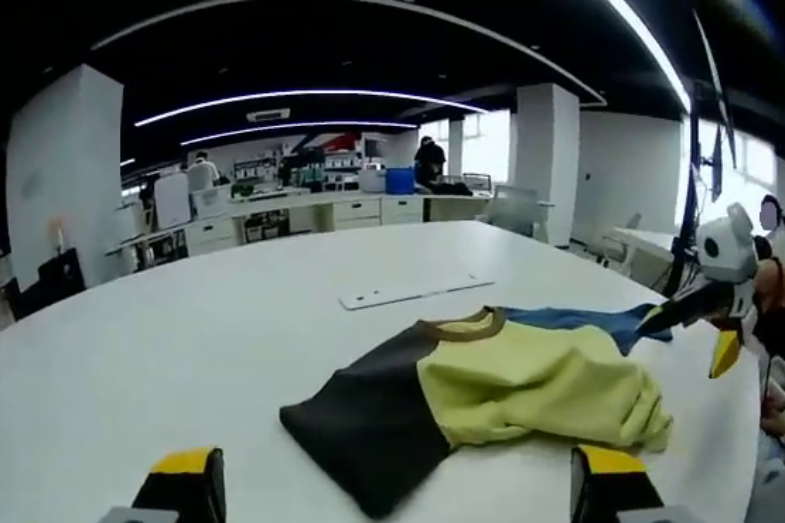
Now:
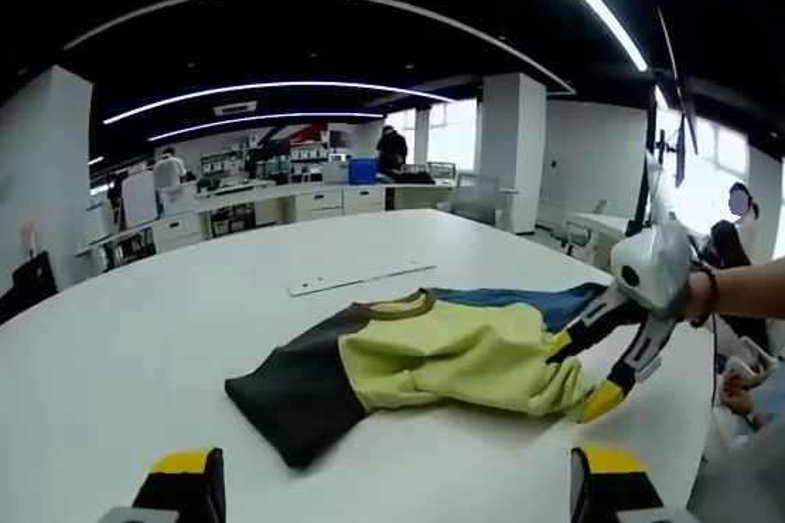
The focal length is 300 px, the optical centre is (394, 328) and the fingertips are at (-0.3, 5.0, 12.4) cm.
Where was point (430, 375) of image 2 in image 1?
[519, 406]
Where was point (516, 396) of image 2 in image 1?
[607, 425]
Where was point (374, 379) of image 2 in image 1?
[457, 411]
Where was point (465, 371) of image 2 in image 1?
[555, 401]
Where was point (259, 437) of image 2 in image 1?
[325, 478]
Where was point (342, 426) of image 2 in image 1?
[426, 465]
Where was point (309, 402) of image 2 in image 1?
[384, 437]
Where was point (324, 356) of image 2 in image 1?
[393, 383]
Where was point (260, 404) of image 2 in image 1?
[325, 438]
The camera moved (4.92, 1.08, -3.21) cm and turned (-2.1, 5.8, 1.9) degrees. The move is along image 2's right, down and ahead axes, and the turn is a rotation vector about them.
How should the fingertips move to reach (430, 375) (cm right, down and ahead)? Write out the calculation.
Match in image 1: (519, 406)
Lens distortion: too large to triangulate
Depth ≈ 26.9 cm
Right of the camera = (x - centre x) · depth / focal length = (430 - 394) · 26.9 / 300 = 3.2 cm
Down from the camera = (y - centre y) · depth / focal length = (375 - 328) · 26.9 / 300 = 4.2 cm
Offset = (right, down, depth) - fingertips = (3.2, 4.2, 26.9) - (-0.3, 5.0, 12.4) = (3.5, -0.8, 14.5) cm
If I closed now, would that point be between the fingertips? no
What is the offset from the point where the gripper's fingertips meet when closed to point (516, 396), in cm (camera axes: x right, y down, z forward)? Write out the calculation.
Match in image 1: (607, 425)
Lens distortion: too large to triangulate
Depth ≈ 24.1 cm
Right of the camera ≈ 10.7 cm
Down from the camera ≈ 5.9 cm
Offset = (right, down, depth) - fingertips = (10.7, 5.9, 24.1) - (-0.3, 5.0, 12.4) = (11.0, 0.9, 11.7) cm
If I closed now, would that point be between the fingertips? no
